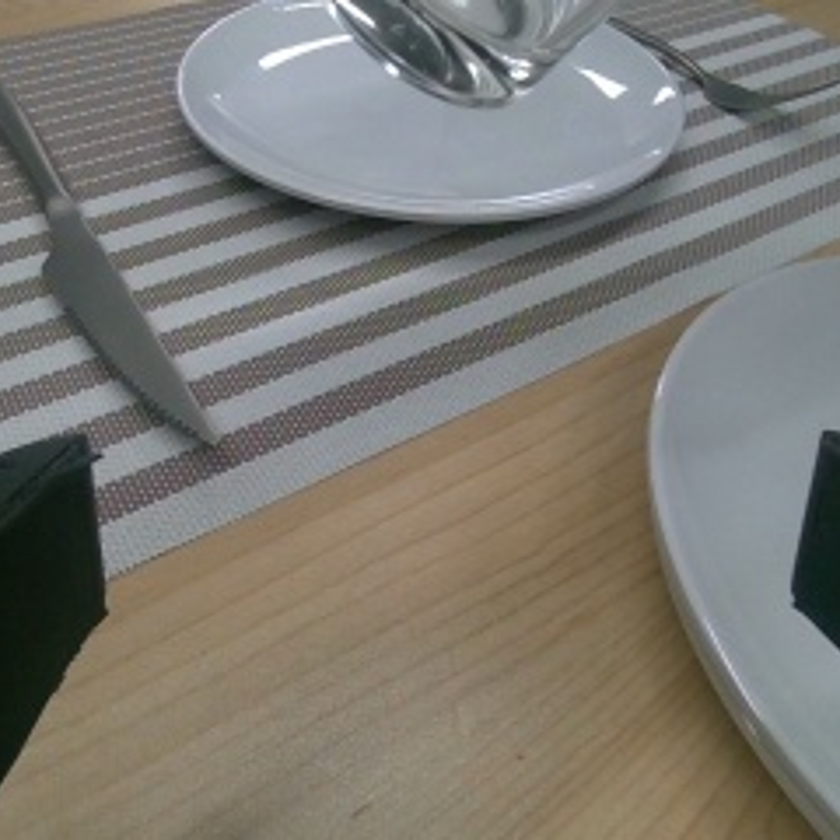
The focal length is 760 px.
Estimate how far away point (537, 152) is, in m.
0.295
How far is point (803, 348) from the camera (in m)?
0.214
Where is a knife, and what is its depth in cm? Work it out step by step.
Location: (85, 278)
Opposite edges: (50, 285), (104, 253)
Span in pixels = sqrt((104 - 50)**2 + (285 - 253)**2) = 63 px
True span ~ 2.0 cm
Depth = focal length * true span / span in pixels = 760 * 2.0 / 63 = 24.1 cm
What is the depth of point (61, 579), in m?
0.079
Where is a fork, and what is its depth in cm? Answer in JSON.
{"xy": [733, 96], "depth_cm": 33.9}
